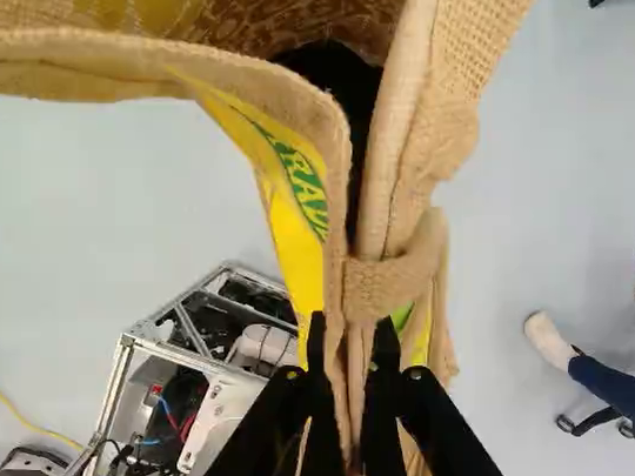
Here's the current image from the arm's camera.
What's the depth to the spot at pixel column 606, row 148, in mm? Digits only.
930

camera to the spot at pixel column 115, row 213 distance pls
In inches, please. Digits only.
43

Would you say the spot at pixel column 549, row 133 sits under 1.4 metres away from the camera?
yes

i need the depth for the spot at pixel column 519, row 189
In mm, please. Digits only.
979

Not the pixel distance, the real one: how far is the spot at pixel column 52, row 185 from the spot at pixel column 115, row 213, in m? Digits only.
0.22

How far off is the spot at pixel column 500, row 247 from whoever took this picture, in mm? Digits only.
1023

